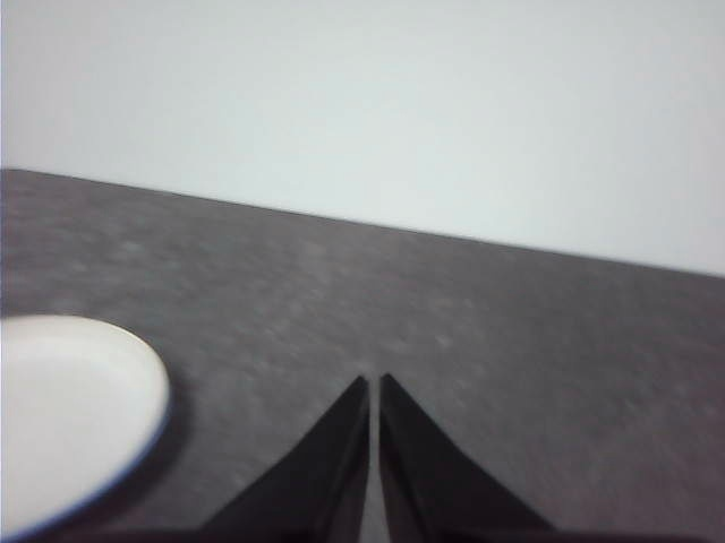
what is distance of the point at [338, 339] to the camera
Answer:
About 48.8 cm
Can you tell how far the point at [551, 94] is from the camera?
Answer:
About 62.9 cm
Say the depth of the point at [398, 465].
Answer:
About 9.2 cm
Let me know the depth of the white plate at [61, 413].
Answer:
About 37.1 cm
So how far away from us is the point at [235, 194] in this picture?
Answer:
About 79.8 cm
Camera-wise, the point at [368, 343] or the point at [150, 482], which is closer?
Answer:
The point at [150, 482]
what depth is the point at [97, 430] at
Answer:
About 35.6 cm
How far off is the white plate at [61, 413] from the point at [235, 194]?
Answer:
About 48.2 cm
